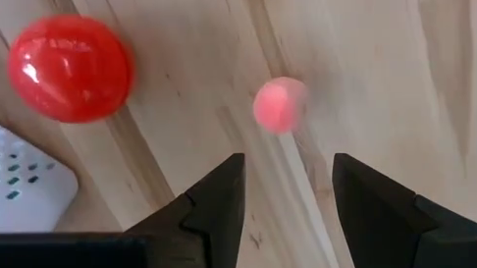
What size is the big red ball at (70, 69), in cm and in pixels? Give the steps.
Real size ≈ 5.3 cm
Endpoints: (33, 107), (110, 30)
Size in pixels = √((110 − 33)² + (107 − 30)²) = 109 px
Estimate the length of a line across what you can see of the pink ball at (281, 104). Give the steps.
Real size ≈ 2.7 cm
Endpoints: (255, 97), (301, 111)
Size in pixels = √((301 − 255)² + (111 − 97)²) = 48 px
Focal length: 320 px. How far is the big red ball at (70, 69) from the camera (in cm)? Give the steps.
Depth = focal length × real size ÷ size in pixels = 320 × 5.3 ÷ 109 = 15.6 cm
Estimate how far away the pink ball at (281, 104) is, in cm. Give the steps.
Depth = focal length × real size ÷ size in pixels = 320 × 2.7 ÷ 48 = 18.0 cm
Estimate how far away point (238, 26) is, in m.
0.180
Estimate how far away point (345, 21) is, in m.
0.183
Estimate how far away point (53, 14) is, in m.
0.172
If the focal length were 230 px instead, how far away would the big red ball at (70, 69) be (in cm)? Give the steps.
Depth = focal length × real size ÷ size in pixels = 230 × 5.3 ÷ 109 = 11.2 cm
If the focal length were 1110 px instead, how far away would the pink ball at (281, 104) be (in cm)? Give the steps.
Depth = focal length × real size ÷ size in pixels = 1110 × 2.7 ÷ 48 = 62.4 cm
